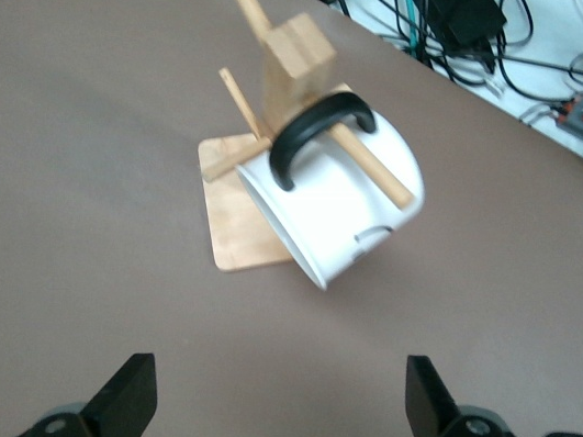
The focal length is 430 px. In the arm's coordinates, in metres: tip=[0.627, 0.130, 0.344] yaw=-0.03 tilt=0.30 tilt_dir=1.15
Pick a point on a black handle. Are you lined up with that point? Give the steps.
Black handle: at (337, 105)
Spot straight below the gripper: (265, 327)
Error right in the image ≈ 0.029 m
Error up in the image ≈ 0.122 m
Image right, in the arm's axes = (cos(yaw), sin(yaw)) = (cos(-0.03), sin(-0.03)) = (1.000, -0.030)
Image up, in the arm's axes = (-sin(yaw), cos(yaw)) = (0.030, 1.000)
Move = error right × image right + error up × image up = 0.029 × (1.000, -0.030) + 0.122 × (0.030, 1.000) = (0.033, 0.121) m
New position = tip + move = (0.627, 0.130) + (0.033, 0.121) = (0.660, 0.251) m
Length of the move = √(0.033² + 0.121²) = 0.125 m
Lined up (within 0.02 m)? 0.125 ≥ 0.02, so no
